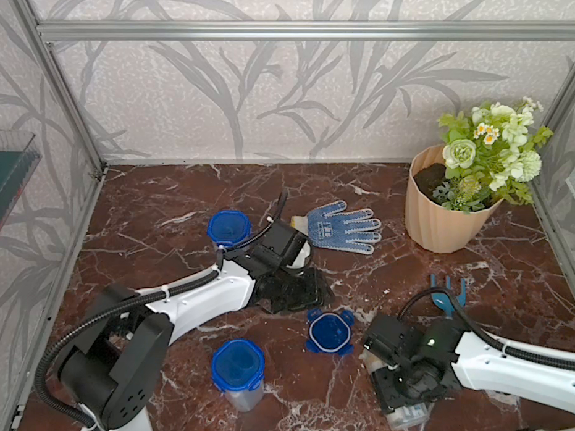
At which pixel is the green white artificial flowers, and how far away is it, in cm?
(491, 152), 87.3 cm
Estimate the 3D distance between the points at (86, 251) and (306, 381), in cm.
59.2
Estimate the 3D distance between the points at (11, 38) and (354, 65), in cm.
72.0
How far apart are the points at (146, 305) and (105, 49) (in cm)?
73.0
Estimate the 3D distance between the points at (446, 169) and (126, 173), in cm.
81.5
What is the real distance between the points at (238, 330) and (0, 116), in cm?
62.8
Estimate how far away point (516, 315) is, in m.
0.952
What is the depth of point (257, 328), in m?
0.938
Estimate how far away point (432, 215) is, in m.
0.936
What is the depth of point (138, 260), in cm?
104.1
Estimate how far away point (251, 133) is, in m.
1.205
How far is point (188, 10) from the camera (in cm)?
94.9
